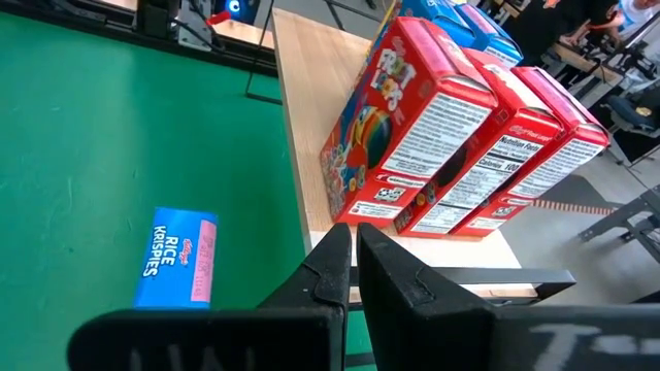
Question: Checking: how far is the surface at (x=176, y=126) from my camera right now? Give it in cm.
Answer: Approximately 43.7 cm.

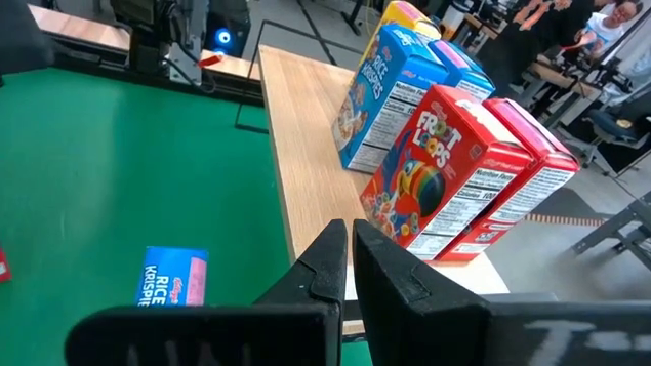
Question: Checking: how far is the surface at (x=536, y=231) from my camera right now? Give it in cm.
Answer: Approximately 232.6 cm.

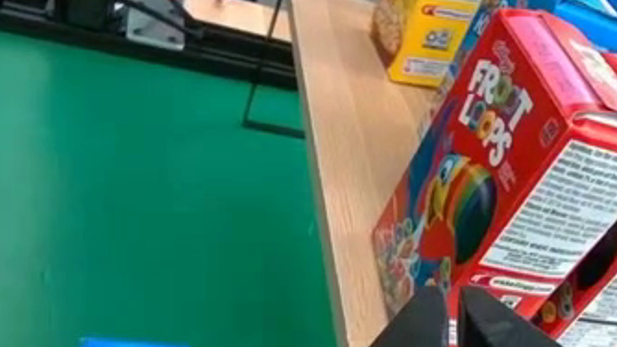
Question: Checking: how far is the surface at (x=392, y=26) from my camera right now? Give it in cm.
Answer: Approximately 41.5 cm.

